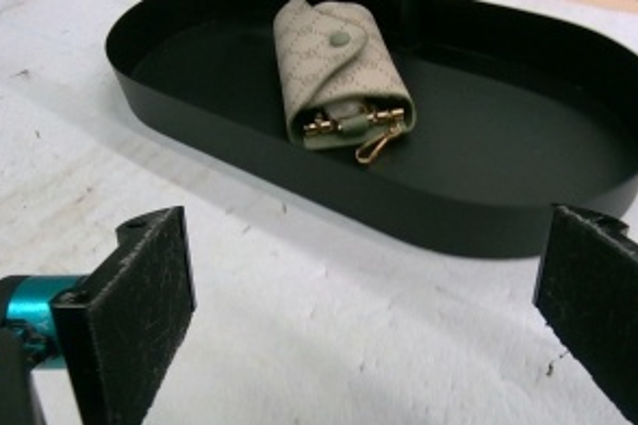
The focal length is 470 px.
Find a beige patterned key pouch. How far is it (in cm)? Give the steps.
Position in the image: (348, 105)
Endpoints: (283, 87), (395, 72)
Apparent size = sqrt((395 - 283)^2 + (87 - 72)^2) = 113 px
True size: about 5.5 cm
Distance from the camera = focal length * true size / apparent size = 470 * 5.5 / 113 = 22.9 cm
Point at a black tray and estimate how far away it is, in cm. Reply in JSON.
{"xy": [545, 105], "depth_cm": 24.7}
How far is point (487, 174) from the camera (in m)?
0.22
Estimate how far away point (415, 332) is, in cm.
16.7
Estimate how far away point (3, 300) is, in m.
0.08
